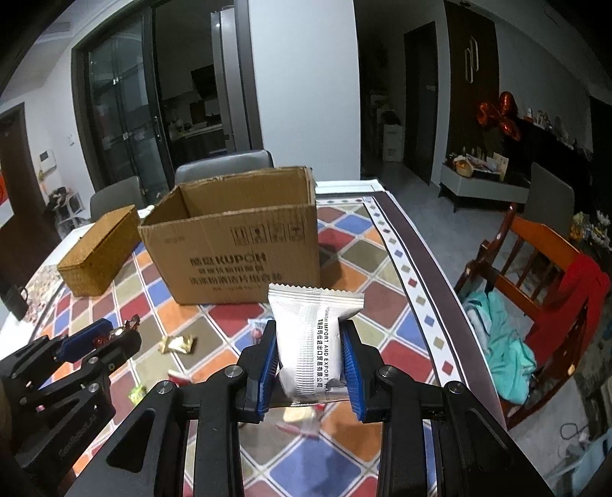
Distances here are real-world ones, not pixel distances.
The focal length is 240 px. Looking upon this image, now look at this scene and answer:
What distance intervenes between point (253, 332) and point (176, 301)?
0.154m

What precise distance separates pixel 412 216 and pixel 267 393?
2139mm

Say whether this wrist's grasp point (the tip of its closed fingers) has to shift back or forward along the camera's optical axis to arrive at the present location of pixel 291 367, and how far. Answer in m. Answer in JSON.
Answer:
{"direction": "back", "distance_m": 0.037}

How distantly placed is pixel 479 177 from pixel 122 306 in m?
2.559

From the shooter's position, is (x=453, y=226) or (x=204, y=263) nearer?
(x=204, y=263)

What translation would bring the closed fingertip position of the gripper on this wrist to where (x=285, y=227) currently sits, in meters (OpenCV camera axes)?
(-0.027, -0.075, 0.123)

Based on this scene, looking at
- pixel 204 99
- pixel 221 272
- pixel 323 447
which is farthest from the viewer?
pixel 204 99

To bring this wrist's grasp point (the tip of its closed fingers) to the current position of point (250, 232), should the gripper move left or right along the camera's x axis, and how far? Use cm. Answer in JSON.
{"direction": "left", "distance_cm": 6.6}

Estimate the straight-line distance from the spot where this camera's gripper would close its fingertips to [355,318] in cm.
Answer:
19.2

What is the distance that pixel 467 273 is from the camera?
1.348 ft

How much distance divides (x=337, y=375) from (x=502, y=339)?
0.541 metres

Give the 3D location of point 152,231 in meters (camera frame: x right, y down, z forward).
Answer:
(-0.196, -0.040, 0.246)

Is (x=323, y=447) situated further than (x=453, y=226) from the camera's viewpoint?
No

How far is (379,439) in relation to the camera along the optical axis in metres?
0.183

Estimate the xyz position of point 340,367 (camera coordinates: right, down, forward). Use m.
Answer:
(0.013, 0.044, 0.092)

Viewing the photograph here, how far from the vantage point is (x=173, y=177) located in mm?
1461

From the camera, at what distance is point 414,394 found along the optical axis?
0.200ft

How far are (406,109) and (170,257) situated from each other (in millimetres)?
3559

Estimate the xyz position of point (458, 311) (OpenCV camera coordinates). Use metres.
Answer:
(0.217, 0.071, 0.292)

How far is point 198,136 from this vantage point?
2.819 metres

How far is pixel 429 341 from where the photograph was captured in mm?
264

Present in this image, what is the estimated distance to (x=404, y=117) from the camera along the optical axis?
2.728 metres

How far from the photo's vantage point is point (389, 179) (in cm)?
264.5

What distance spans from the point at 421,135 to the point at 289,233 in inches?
123.08

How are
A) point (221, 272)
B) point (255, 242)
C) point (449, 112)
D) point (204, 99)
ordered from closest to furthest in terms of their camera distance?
1. point (255, 242)
2. point (221, 272)
3. point (449, 112)
4. point (204, 99)

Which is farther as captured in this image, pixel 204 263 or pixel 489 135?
pixel 489 135

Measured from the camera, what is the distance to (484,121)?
152.8 cm
